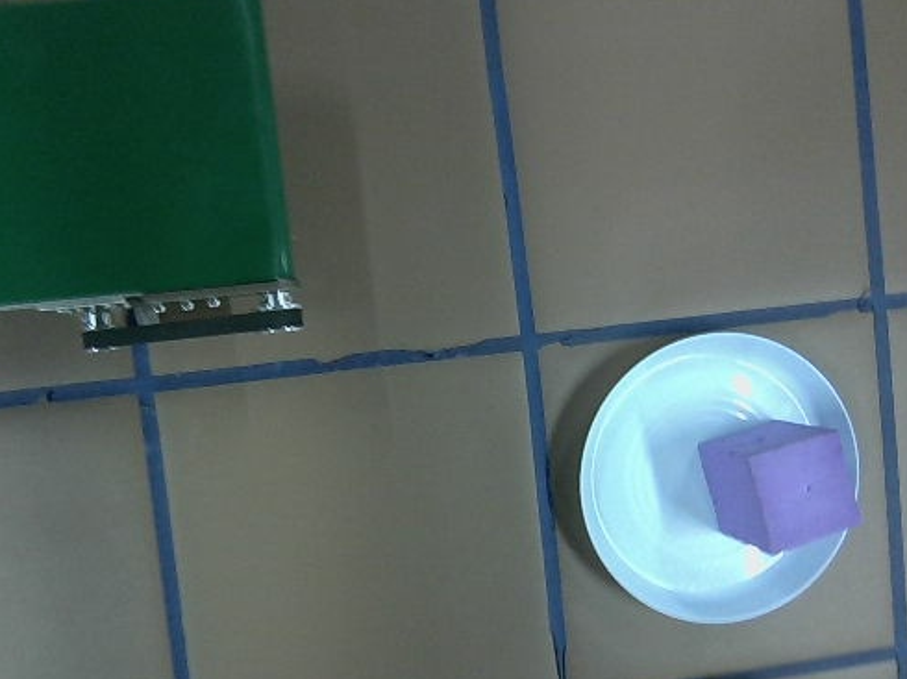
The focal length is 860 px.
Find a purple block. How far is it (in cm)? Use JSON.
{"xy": [780, 478], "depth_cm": 49.8}
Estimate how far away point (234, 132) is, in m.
0.45
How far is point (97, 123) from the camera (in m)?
0.44
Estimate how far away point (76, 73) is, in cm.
43.7
